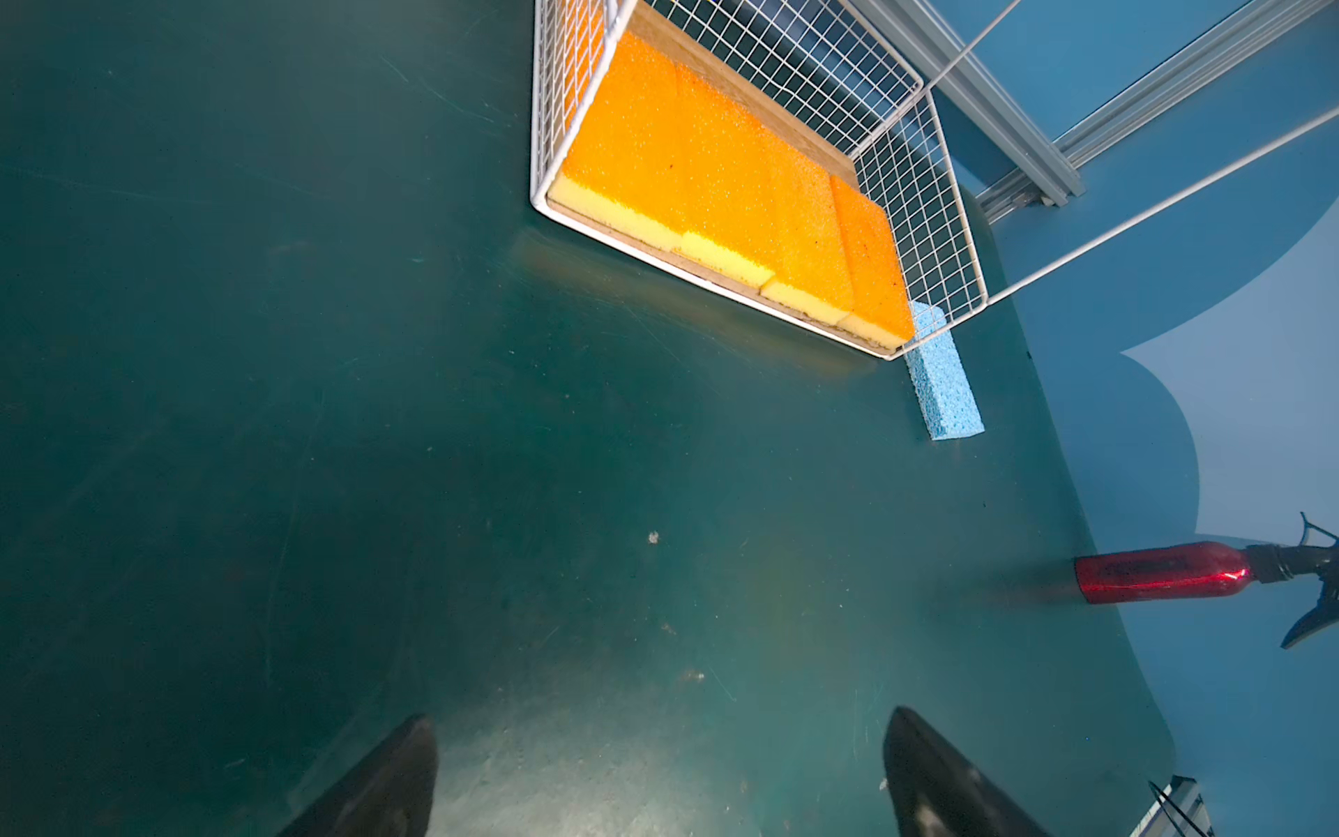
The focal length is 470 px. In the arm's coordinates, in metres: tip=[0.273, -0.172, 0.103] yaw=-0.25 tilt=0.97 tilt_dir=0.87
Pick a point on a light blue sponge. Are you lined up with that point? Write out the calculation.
Light blue sponge: at (950, 411)
Where the gripper would land if it went straight down: (515, 699)
Offset right in the image ≈ 0.339 m
Offset up in the image ≈ 0.188 m
Image right, in the arm's axes = (cos(yaw), sin(yaw)) = (cos(-0.25), sin(-0.25)) = (0.969, -0.247)
Image up, in the arm's axes = (-sin(yaw), cos(yaw)) = (0.247, 0.969)
Move = offset right × image right + offset up × image up = 0.339 × (0.969, -0.247) + 0.188 × (0.247, 0.969) = (0.375, 0.098) m
New position = tip + move = (0.273, -0.172) + (0.375, 0.098) = (0.648, -0.074) m
Length of the move = √(0.375² + 0.098²) = 0.388 m
Lined up (within 0.02 m)? 0.388 ≥ 0.02, so no
